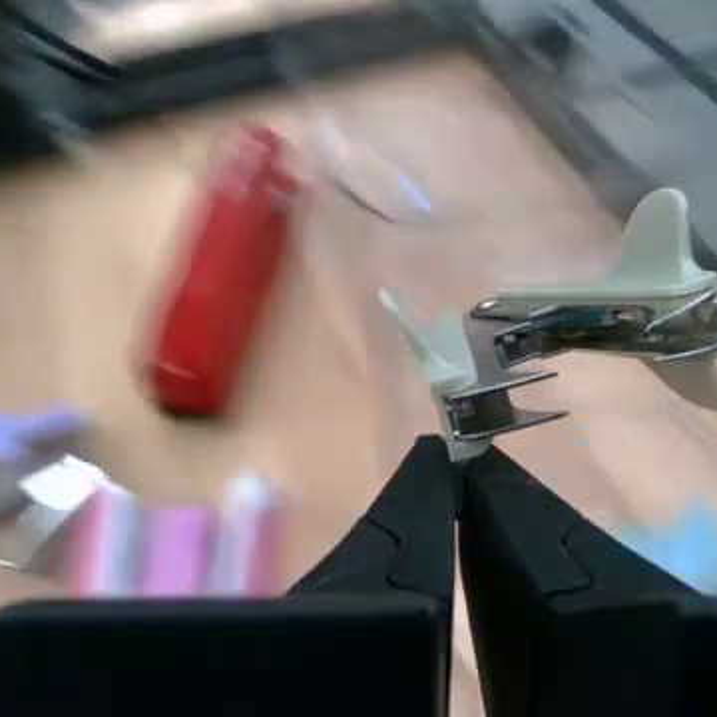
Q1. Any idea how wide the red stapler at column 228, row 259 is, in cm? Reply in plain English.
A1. The red stapler at column 228, row 259 is roughly 5.0 cm across.

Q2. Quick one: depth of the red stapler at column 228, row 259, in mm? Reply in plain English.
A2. Measured from the camera, the red stapler at column 228, row 259 is 319 mm away.

